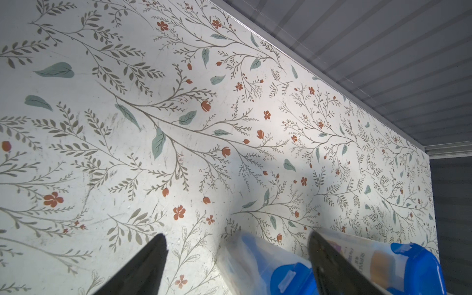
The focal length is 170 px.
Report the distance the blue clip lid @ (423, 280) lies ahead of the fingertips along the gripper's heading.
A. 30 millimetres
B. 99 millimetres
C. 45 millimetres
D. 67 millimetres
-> C
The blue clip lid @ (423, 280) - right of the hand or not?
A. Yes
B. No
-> A
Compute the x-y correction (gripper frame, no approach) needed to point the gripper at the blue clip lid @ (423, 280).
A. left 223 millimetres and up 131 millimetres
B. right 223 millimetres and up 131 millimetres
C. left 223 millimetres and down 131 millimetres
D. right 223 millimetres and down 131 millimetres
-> D
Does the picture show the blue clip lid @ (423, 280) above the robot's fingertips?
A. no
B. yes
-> A
